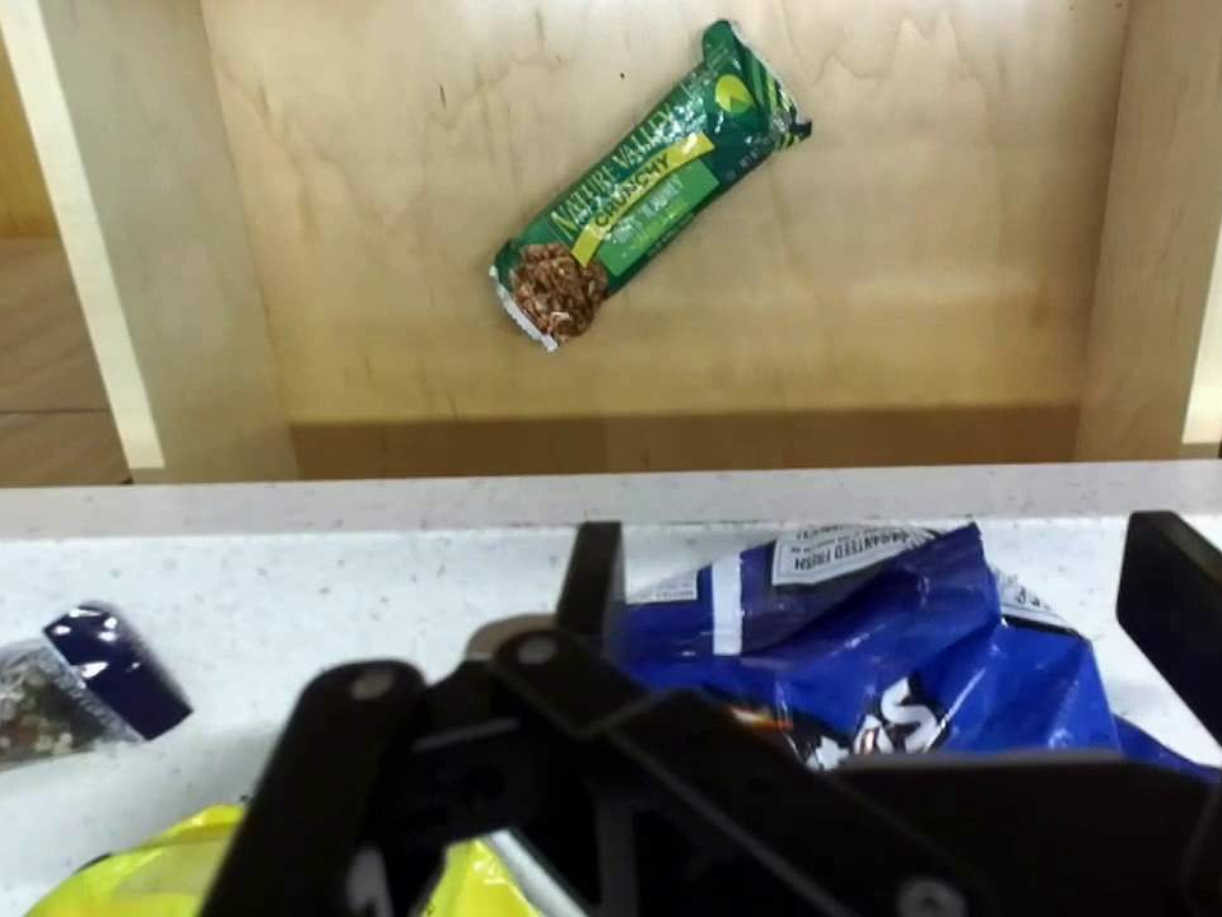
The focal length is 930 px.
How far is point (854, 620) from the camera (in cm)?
22.6
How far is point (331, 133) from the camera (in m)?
0.366
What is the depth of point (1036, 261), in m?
0.374
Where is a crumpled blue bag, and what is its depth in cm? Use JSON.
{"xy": [870, 650], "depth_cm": 22.1}
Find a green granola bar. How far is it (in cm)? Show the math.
Location: (653, 191)
Opposite edges: (503, 306), (771, 69)
Apparent span = √((771 - 503)² + (306 - 69)²) = 358 px
Physical span ≈ 13.6 cm
Distance from the camera = focal length · physical span / apparent span = 930 · 13.6 / 358 = 35.3 cm
